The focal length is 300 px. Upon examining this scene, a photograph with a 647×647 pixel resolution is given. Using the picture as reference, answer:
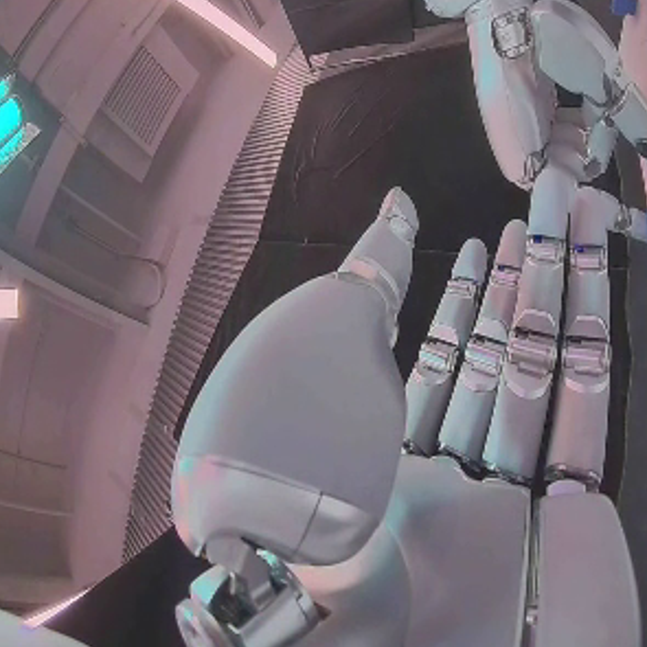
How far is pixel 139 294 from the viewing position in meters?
1.78

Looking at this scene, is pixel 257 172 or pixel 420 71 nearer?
pixel 420 71

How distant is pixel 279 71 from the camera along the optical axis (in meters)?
1.60

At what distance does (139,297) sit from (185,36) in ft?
4.74

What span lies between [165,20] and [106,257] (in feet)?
4.27

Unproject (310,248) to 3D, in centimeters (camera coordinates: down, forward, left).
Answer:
(-20.7, 102.7, 4.8)

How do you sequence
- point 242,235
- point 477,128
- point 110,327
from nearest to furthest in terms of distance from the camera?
1. point 477,128
2. point 242,235
3. point 110,327

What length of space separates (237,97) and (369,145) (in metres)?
1.40

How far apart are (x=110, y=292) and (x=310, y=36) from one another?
170.7 cm

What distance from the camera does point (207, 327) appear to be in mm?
1417

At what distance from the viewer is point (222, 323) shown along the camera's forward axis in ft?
4.11

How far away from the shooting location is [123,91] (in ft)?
4.70

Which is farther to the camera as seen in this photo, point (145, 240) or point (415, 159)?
point (145, 240)

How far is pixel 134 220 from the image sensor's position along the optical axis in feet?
5.70

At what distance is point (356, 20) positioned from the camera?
0.98 metres

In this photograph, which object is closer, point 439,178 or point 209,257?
point 439,178

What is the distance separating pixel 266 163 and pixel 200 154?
0.73 meters

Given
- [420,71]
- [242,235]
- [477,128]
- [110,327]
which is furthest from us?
[110,327]

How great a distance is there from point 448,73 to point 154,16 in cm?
169.0

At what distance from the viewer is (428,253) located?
2.494 feet

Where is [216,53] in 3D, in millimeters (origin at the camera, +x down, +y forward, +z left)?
(-1537, 1781, 854)

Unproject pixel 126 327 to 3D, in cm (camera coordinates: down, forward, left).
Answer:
(5.1, 177.8, 130.6)

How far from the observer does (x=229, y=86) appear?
185.6cm
